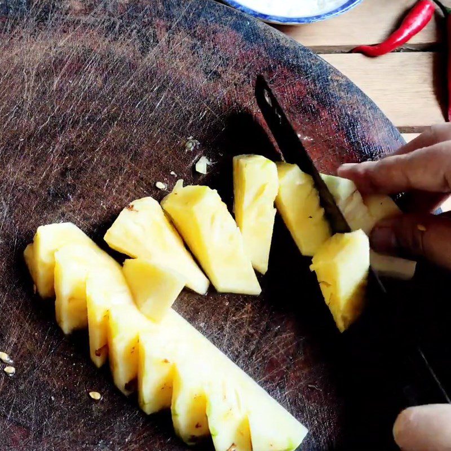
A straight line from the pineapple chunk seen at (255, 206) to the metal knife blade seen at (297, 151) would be 3 cm long.
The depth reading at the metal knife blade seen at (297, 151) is 39 cm.
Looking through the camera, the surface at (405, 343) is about 36 cm away.
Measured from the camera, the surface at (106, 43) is 41 cm away.
